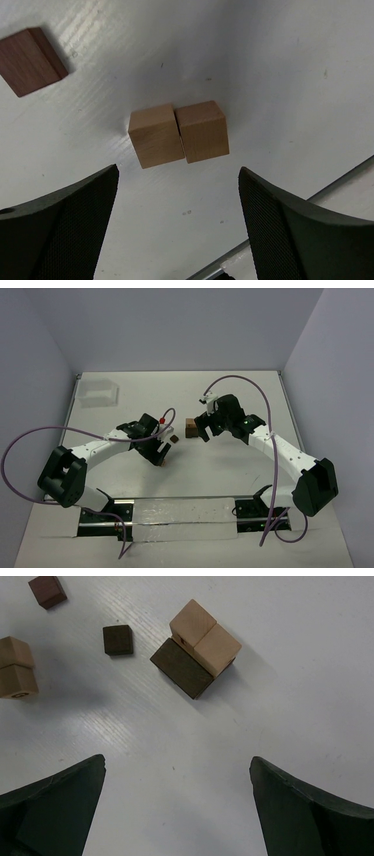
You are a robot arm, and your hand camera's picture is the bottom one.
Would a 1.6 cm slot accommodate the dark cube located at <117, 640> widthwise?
Nope.
